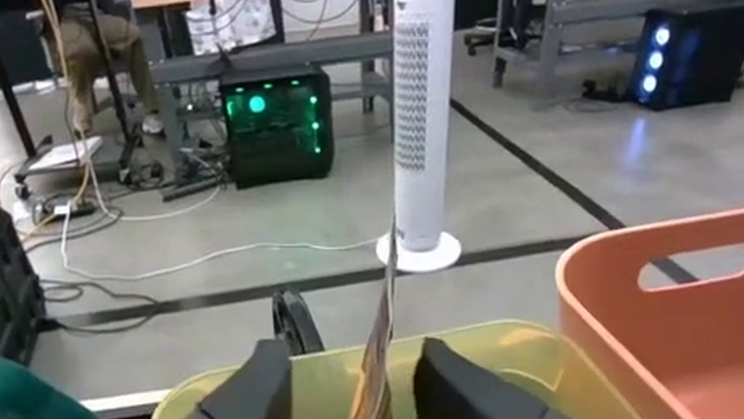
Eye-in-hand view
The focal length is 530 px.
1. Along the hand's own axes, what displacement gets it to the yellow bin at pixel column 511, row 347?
Right: 6.1 cm, down: 2.8 cm, forward: 6.3 cm.
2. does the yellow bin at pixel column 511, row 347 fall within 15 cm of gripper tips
Yes.
